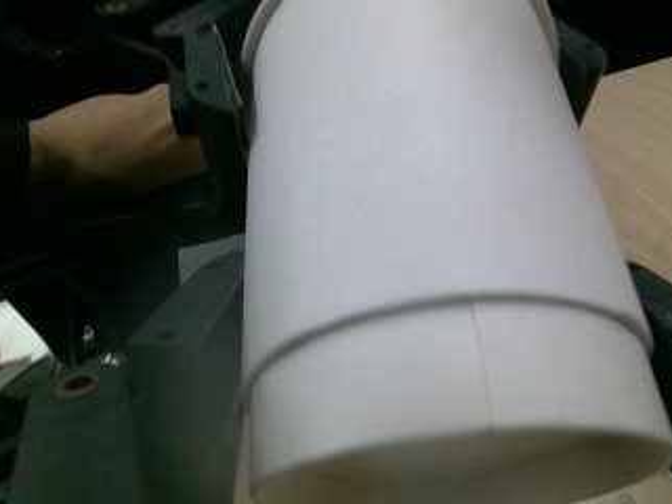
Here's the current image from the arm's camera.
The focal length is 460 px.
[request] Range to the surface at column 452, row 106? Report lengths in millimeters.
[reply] 67 millimeters
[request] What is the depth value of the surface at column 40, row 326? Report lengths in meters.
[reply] 1.09 meters
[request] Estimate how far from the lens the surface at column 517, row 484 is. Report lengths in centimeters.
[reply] 8 centimeters
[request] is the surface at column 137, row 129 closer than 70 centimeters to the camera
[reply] Yes
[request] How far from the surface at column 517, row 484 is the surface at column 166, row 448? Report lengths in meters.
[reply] 0.06 meters
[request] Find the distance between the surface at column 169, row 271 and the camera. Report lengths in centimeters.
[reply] 43 centimeters
